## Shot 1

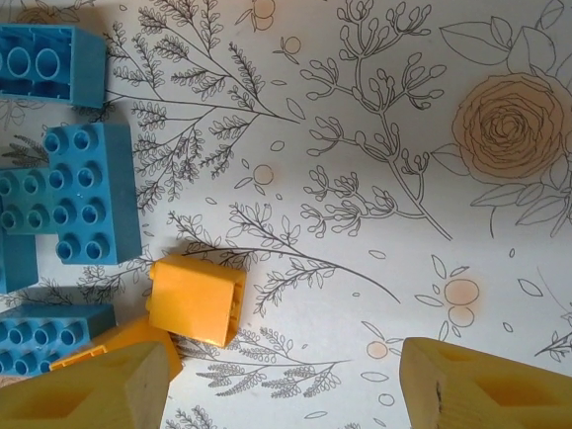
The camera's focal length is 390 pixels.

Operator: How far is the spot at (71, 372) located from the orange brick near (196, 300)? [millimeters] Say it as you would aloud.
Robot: ninety-three millimetres
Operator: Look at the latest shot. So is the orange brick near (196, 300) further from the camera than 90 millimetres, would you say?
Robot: yes
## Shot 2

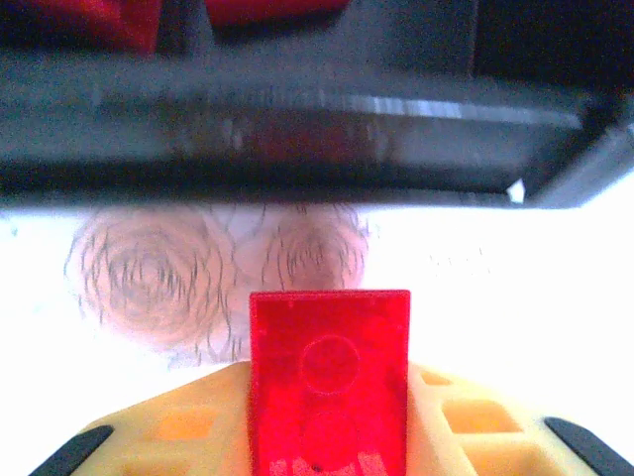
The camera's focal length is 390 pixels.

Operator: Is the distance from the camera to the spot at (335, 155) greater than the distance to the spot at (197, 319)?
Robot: no
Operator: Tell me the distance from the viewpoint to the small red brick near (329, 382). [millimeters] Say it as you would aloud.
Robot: seventy-six millimetres
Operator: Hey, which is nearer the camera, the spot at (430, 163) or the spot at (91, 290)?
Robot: the spot at (430, 163)
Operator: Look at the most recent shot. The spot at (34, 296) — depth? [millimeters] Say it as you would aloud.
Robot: ninety-two millimetres
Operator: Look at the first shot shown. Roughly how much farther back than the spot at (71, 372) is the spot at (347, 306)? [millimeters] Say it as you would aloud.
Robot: ninety-three millimetres
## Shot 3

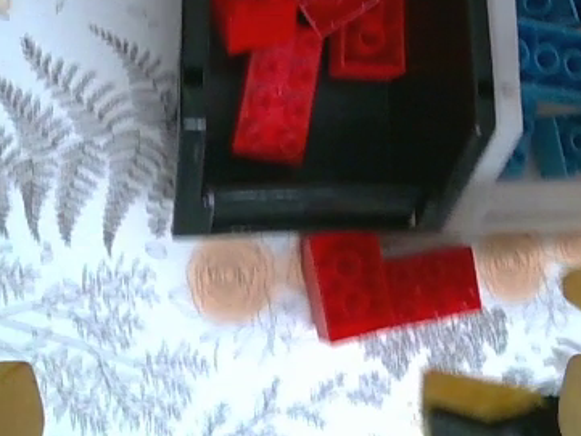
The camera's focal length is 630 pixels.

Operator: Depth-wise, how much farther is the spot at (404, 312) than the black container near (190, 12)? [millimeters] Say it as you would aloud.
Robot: eighty-one millimetres
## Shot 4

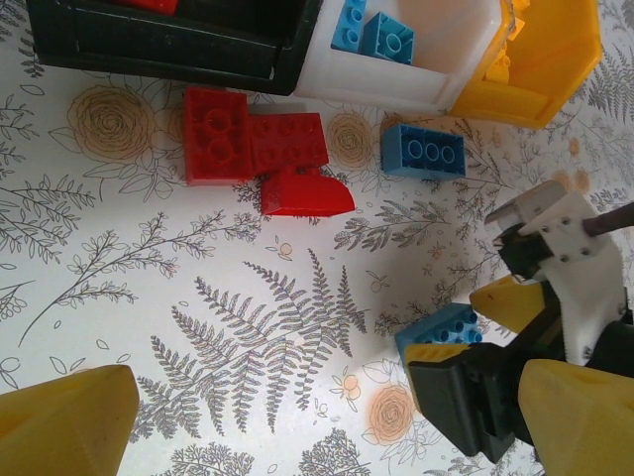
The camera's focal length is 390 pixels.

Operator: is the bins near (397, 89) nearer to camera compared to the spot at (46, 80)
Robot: no
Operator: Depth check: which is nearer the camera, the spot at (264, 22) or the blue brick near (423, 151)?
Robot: the spot at (264, 22)
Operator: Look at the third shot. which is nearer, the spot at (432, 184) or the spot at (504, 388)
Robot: the spot at (504, 388)
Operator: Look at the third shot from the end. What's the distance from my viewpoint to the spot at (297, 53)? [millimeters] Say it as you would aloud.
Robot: eighty-nine millimetres
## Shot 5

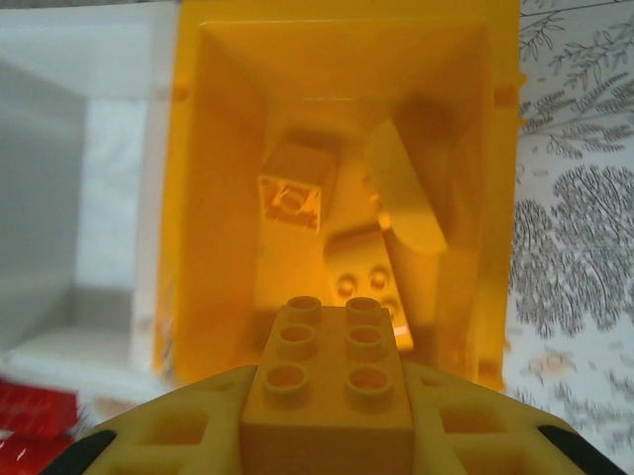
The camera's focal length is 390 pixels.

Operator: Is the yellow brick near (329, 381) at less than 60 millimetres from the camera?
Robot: no
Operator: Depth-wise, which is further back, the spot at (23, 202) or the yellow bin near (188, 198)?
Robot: the spot at (23, 202)
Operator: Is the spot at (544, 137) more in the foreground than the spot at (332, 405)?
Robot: no
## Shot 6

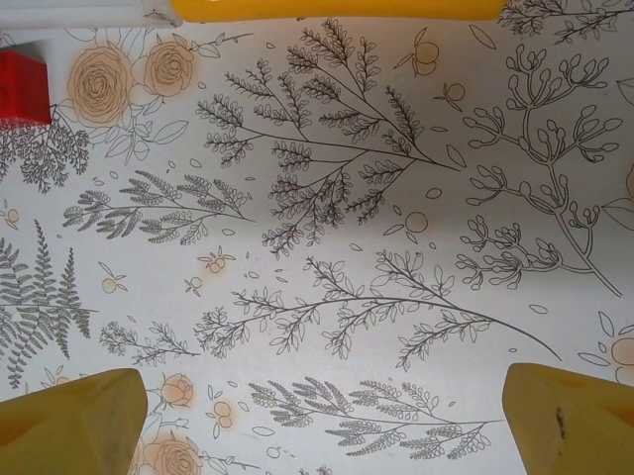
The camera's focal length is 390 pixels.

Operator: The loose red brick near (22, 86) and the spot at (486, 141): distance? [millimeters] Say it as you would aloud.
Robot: two hundred twenty-two millimetres
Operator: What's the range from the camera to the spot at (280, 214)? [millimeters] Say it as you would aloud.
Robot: one hundred seventy-seven millimetres
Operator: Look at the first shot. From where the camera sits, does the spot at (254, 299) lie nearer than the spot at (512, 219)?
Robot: no
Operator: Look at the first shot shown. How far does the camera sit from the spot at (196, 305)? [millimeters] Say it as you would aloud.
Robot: one hundred sixty-seven millimetres
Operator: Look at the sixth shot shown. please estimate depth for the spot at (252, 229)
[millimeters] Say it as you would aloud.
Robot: one hundred eighty-one millimetres
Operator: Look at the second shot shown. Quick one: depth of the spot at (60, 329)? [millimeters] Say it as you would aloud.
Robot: ninety-five millimetres
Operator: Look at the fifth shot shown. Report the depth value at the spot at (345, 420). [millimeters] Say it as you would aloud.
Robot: sixty-five millimetres
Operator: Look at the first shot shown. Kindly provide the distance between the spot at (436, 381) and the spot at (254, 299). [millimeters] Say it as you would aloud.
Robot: one hundred eleven millimetres
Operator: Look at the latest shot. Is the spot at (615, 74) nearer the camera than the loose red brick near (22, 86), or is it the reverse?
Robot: the spot at (615, 74)
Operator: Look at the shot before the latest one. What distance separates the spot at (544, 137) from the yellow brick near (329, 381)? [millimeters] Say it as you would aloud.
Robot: one hundred seventy-eight millimetres
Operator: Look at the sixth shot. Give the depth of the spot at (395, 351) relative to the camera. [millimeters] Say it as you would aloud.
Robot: one hundred sixty-eight millimetres
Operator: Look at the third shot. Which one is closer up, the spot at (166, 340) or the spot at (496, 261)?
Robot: the spot at (166, 340)
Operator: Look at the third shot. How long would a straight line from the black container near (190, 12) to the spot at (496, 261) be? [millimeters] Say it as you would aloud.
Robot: two hundred five millimetres
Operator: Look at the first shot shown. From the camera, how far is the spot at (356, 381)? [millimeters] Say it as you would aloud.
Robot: one hundred seventy millimetres
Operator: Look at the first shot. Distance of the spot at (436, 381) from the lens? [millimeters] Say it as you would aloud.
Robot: seventy-five millimetres
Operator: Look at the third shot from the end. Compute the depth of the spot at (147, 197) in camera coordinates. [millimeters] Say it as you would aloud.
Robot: two hundred five millimetres
